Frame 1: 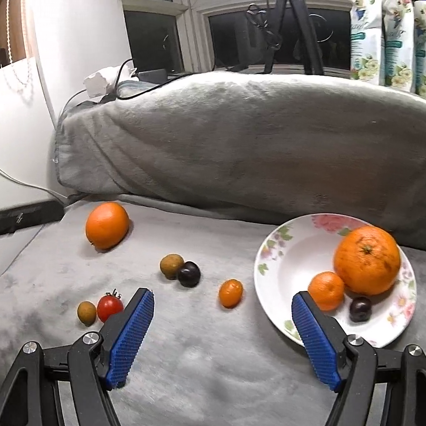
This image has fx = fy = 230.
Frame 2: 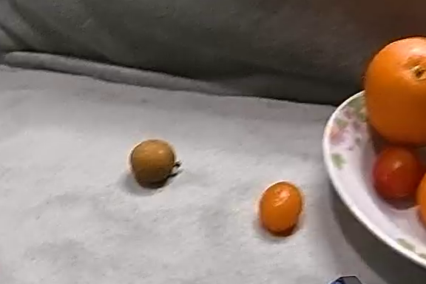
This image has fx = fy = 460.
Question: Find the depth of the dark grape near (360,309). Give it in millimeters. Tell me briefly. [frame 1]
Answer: 176 mm.

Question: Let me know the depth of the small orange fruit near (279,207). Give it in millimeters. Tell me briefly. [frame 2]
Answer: 233 mm, roughly.

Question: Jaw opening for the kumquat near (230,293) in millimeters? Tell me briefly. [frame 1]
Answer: 25 mm

